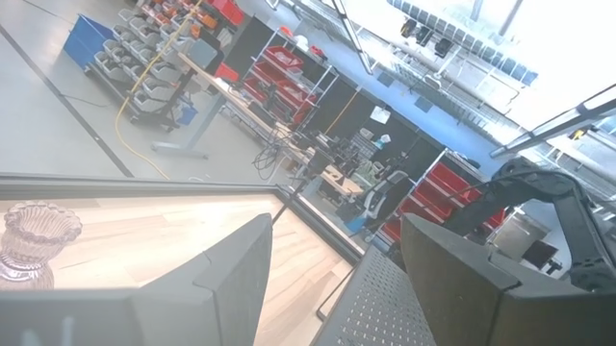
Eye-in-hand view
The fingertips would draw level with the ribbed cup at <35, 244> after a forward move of 6.2 centimetres.
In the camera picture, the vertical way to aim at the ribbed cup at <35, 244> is down.
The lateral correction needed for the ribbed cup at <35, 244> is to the left.
